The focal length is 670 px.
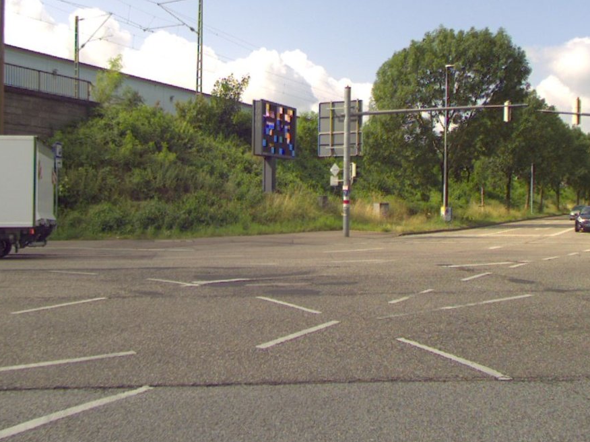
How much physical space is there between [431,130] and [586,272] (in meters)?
32.7

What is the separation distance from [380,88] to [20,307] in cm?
3937

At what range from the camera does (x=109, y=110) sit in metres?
33.2

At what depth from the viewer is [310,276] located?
37.9ft

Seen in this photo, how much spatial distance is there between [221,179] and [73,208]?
8.70 meters

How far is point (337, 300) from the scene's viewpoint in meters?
8.92

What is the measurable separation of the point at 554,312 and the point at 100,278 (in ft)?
23.5

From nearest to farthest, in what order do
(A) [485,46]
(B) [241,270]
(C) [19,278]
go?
1. (C) [19,278]
2. (B) [241,270]
3. (A) [485,46]

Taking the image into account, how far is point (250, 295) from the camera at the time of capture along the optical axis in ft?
30.8

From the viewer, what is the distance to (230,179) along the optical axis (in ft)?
109

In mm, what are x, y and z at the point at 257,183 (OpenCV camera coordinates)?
(-2022, -1889, 35420)

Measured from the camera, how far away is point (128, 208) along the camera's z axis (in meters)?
27.5

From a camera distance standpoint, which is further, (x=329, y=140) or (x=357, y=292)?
(x=329, y=140)

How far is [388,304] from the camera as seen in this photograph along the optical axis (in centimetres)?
855

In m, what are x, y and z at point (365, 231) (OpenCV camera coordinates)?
(3.28, 0.47, 32.10)

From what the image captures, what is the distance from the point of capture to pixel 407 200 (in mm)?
52061

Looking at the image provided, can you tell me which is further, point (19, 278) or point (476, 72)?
point (476, 72)

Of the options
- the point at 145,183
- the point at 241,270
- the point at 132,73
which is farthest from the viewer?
the point at 132,73

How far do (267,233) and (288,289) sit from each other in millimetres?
18853

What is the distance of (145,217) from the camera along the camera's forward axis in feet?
87.5

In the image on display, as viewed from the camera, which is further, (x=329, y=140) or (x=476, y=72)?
(x=476, y=72)

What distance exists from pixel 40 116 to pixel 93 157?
4.33m

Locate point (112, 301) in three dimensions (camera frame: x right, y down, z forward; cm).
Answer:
(-238, 101, 858)
